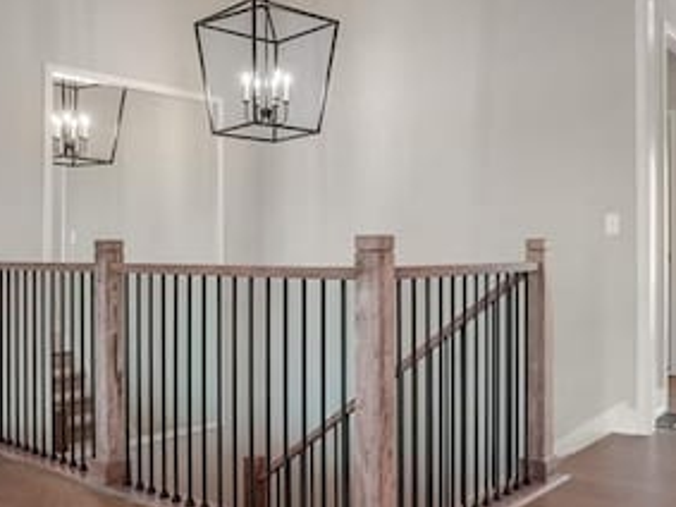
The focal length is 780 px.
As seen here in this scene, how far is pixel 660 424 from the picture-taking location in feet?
14.6

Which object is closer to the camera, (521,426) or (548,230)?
(521,426)

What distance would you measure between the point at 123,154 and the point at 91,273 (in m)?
1.93

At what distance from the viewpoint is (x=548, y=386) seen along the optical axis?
347 centimetres

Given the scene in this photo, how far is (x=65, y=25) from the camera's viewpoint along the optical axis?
16.2 ft

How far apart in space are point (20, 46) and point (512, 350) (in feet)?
11.2

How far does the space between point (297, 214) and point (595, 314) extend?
2533 mm

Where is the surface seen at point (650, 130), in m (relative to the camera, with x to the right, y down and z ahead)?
(1.77, -0.70, 4.30)

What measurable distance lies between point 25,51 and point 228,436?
2.99m

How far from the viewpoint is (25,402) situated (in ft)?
14.2

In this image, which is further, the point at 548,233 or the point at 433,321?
the point at 433,321

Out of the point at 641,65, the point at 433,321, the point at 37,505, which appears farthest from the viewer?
the point at 433,321

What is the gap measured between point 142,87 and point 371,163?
1699 mm

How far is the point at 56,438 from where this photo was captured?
162 inches

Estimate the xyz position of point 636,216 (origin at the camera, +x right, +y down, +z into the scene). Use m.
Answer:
(1.67, -0.21, 4.25)

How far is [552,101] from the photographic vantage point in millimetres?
4642

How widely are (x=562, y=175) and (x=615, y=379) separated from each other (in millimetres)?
1226

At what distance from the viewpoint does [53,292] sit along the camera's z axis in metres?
4.07

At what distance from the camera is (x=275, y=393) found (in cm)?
619

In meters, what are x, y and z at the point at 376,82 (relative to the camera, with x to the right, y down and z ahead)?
(0.29, -1.25, 5.63)

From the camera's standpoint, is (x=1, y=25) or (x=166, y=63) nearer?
(x=1, y=25)

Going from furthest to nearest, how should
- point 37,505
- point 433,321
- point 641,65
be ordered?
point 433,321, point 641,65, point 37,505

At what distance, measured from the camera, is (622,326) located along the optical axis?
435 centimetres
